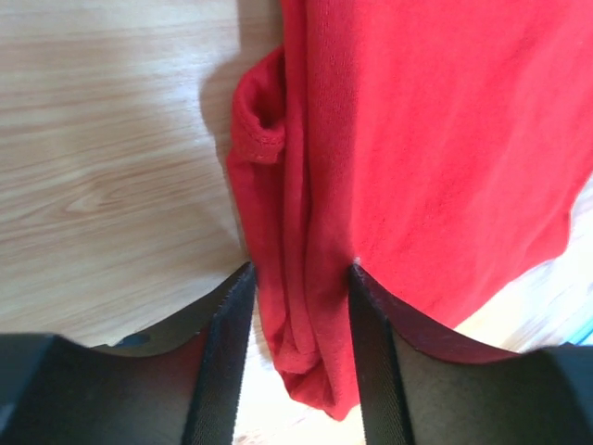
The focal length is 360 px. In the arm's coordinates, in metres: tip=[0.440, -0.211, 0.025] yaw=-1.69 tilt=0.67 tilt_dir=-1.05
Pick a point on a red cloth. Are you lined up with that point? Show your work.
Red cloth: at (412, 136)
Where the gripper would land, going straight down: (299, 274)
Gap right in the picture ≈ 0.045 m
Gap up in the picture ≈ 0.054 m
Picture right, in the arm's axes = (cos(yaw), sin(yaw)) = (cos(-1.69), sin(-1.69)) = (-0.119, -0.993)
Picture up, in the arm's axes = (-sin(yaw), cos(yaw)) = (0.993, -0.119)
Move = gap right × picture right + gap up × picture up = 0.045 × (-0.119, -0.993) + 0.054 × (0.993, -0.119) = (0.048, -0.051) m
Target = tip + move = (0.440, -0.211) + (0.048, -0.051) = (0.488, -0.262) m
Distance to move = √(0.048² + (-0.051)²) = 0.070 m
Lined up (within 0.02 m)? 0.070 ≥ 0.02, so no
